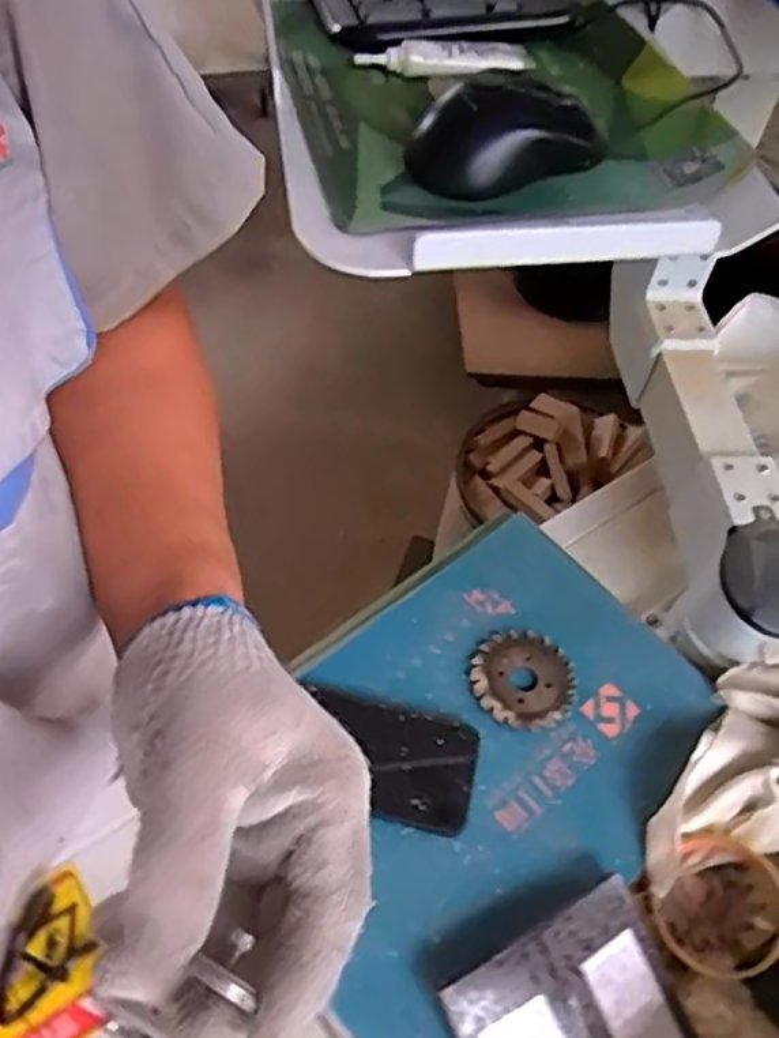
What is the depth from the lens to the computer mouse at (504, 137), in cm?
40.6
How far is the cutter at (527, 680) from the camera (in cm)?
61.1
